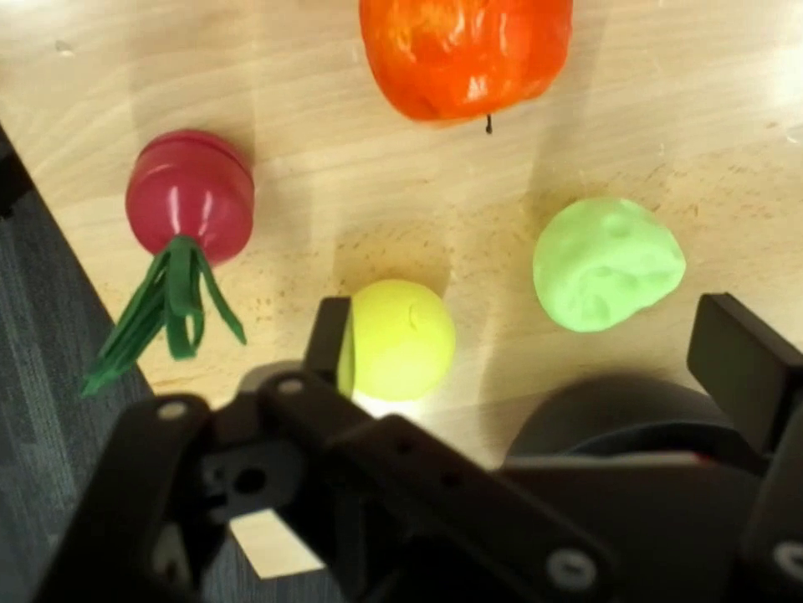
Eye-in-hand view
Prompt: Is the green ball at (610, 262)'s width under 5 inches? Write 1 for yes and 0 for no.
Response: 1

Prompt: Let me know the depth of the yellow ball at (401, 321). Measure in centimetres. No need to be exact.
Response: Around 28 centimetres.

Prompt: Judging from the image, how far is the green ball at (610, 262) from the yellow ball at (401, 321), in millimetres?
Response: Just about 94 millimetres.

